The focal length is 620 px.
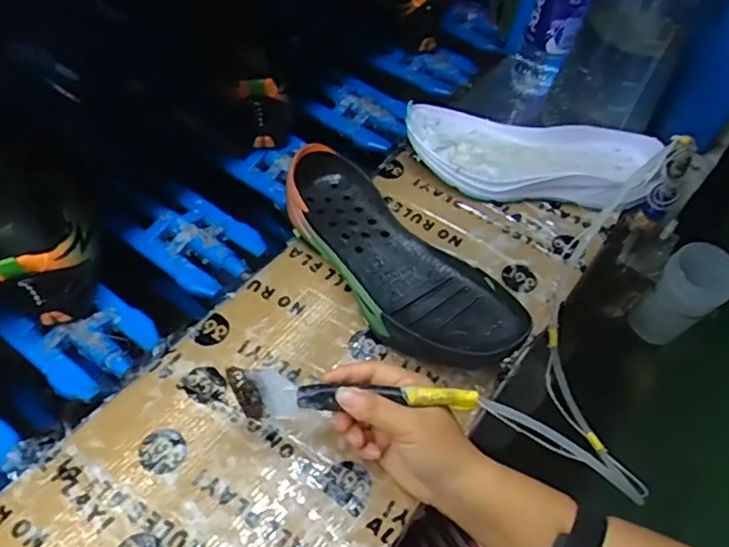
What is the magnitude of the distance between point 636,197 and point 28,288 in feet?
2.055

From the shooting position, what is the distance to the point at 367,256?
57.1 centimetres

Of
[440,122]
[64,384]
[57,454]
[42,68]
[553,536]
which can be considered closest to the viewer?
[553,536]

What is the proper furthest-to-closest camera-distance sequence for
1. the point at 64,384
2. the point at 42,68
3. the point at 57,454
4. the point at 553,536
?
1. the point at 42,68
2. the point at 64,384
3. the point at 57,454
4. the point at 553,536

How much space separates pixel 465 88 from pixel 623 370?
0.580 metres

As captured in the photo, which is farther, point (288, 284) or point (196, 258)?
point (196, 258)

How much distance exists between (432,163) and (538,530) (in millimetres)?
376

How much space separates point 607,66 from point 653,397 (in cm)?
71.2

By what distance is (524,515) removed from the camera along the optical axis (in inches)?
16.44

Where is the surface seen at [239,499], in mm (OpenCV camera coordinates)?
(-91, 164, 450)

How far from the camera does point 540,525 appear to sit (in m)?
0.416

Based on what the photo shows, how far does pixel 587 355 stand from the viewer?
107.6cm

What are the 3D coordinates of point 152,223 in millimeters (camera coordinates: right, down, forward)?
(-219, -52, 641)

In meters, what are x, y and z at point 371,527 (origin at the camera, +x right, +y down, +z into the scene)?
(0.005, 0.184, 0.450)

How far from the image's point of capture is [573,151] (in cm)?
70.4

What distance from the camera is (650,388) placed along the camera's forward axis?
1.125 m

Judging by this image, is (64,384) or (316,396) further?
(64,384)

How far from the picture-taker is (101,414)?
0.475m

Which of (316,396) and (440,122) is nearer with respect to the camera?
(316,396)

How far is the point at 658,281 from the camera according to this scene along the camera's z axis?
75.9cm

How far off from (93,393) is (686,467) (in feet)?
4.204

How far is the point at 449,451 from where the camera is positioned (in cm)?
42.1

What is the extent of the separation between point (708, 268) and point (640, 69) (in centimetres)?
27.8
